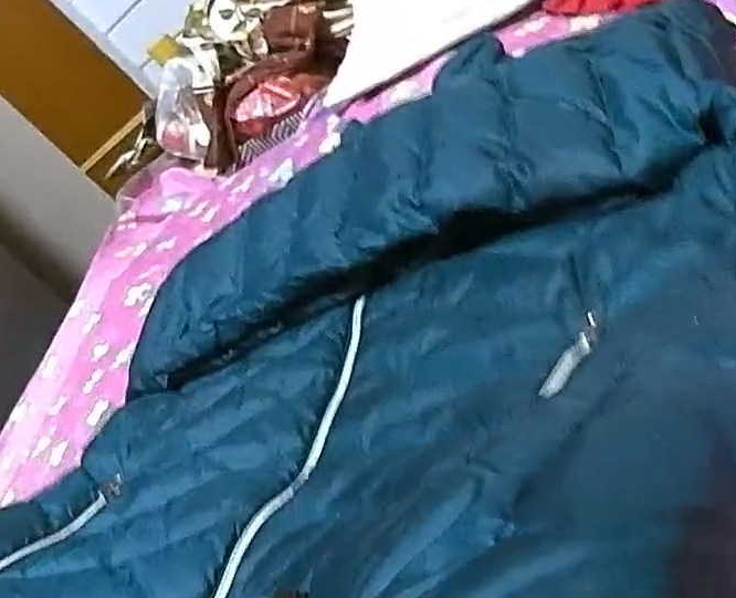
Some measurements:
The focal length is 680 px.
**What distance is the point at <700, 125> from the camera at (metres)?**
0.309 m

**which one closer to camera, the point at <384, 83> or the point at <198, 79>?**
the point at <384, 83>

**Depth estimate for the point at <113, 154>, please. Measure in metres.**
1.628 m

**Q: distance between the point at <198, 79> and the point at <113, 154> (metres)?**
0.563 m

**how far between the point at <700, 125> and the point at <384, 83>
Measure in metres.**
0.594 m

